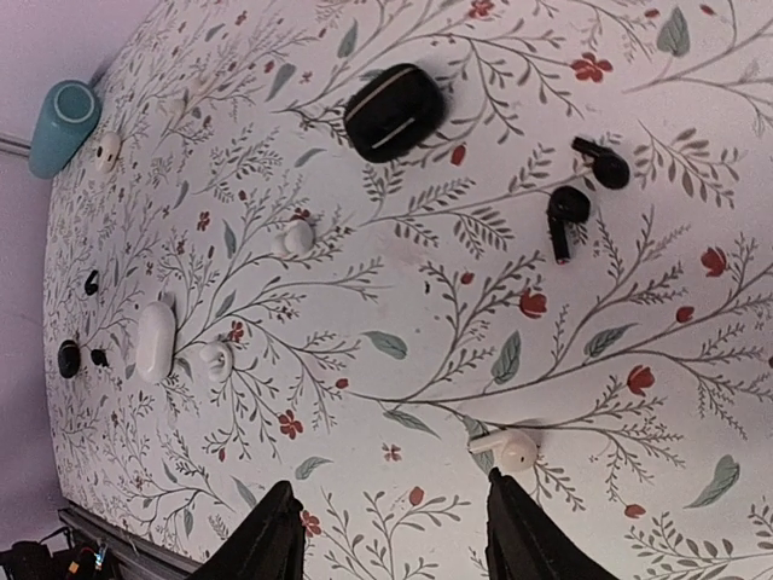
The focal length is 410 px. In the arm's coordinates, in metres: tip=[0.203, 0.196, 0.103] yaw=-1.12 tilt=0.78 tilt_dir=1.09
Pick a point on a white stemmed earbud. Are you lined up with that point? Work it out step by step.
White stemmed earbud: at (507, 450)
Spot straight below the gripper: (492, 435)
Offset right in the picture ≈ 0.008 m
Offset up in the picture ≈ -0.005 m
Picture right, in the arm's axes = (cos(yaw), sin(yaw)) = (cos(-1.12), sin(-1.12)) = (0.436, -0.900)
Picture up, in the arm's axes = (-sin(yaw), cos(yaw)) = (0.900, 0.436)
Move = offset right × picture right + offset up × picture up = 0.008 × (0.436, -0.900) + (-0.005) × (0.900, 0.436) = (-0.001, -0.009) m
Goal = tip + move = (0.203, 0.196) + (-0.001, -0.009) = (0.202, 0.187) m
Length of the move = √((-0.001)² + (-0.009)²) = 0.009 m
Lined up (within 0.02 m)? 0.009 < 0.02, so yes
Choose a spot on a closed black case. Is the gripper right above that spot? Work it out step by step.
Closed black case: at (393, 111)
Spot straight below the gripper: (492, 435)
Offset right in the picture ≈ -0.032 m
Offset up in the picture ≈ 0.149 m
Picture right, in the arm's axes = (cos(yaw), sin(yaw)) = (cos(-1.12), sin(-1.12)) = (0.436, -0.900)
Picture up, in the arm's axes = (-sin(yaw), cos(yaw)) = (0.900, 0.436)
Move = offset right × picture right + offset up × picture up = -0.032 × (0.436, -0.900) + 0.149 × (0.900, 0.436) = (0.120, 0.094) m
Goal = tip + move = (0.203, 0.196) + (0.120, 0.094) = (0.323, 0.290) m
Length of the move = √(0.120² + 0.094²) = 0.152 m
Lined up (within 0.02 m)? 0.152 ≥ 0.02, so no
